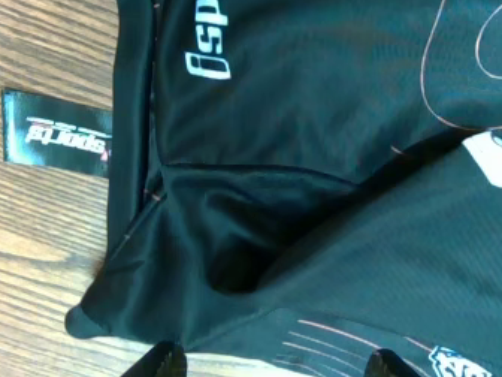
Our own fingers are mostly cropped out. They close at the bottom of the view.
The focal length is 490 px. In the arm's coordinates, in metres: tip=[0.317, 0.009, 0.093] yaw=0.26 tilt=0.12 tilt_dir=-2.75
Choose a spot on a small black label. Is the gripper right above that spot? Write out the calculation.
Small black label: pixel (56, 130)
Spot straight below the gripper: (308, 170)
Error right in the picture ≈ -0.100 m
Error up in the picture ≈ 0.008 m
Picture right, in the arm's axes = (cos(yaw), sin(yaw)) = (cos(0.26), sin(0.26)) = (0.966, 0.257)
Picture up, in the arm's axes = (-sin(yaw), cos(yaw)) = (-0.257, 0.966)
Move = error right * picture right + error up * picture up = -0.100 * (0.966, 0.257) + 0.008 * (-0.257, 0.966) = (-0.099, -0.018) m
Target = tip + move = (0.317, 0.009) + (-0.099, -0.018) = (0.218, -0.009) m
Distance to move = sqrt((-0.099)^2 + (-0.018)^2) = 0.101 m
Lined up (within 0.02 m)? 0.101 >= 0.02, so no
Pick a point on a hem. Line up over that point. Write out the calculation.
Hem: pixel (136, 105)
Spot straight below the gripper: (308, 170)
Error right in the picture ≈ -0.062 m
Error up in the picture ≈ 0.022 m
Picture right, in the arm's axes = (cos(yaw), sin(yaw)) = (cos(0.26), sin(0.26)) = (0.966, 0.257)
Picture up, in the arm's axes = (-sin(yaw), cos(yaw)) = (-0.257, 0.966)
Move = error right * picture right + error up * picture up = -0.062 * (0.966, 0.257) + 0.022 * (-0.257, 0.966) = (-0.066, 0.005) m
Target = tip + move = (0.317, 0.009) + (-0.066, 0.005) = (0.251, 0.014) m
Distance to move = sqrt((-0.066)^2 + 0.005^2) = 0.066 m
Already lined up (within 0.02 m)? 0.066 >= 0.02, so no
